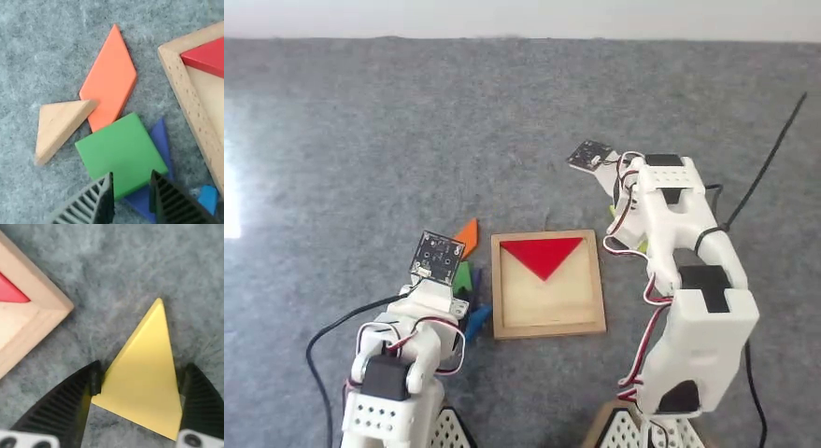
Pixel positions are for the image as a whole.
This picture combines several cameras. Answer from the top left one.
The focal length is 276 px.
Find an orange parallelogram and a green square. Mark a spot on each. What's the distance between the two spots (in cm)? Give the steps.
Orange parallelogram: at (110, 80), depth: about 15.7 cm
Green square: at (118, 153), depth: about 13.7 cm
Gap across the image: about 4.2 cm
Depth gap = 15.7 - 13.7 = 2.0 cm
Total distance = sqrt(gap across the image^2 + depth gap^2) = sqrt(4.2^2 + 2.0^2) = 4.7 cm
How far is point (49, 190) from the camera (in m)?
0.153
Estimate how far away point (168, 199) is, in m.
0.116
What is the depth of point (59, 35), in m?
0.174
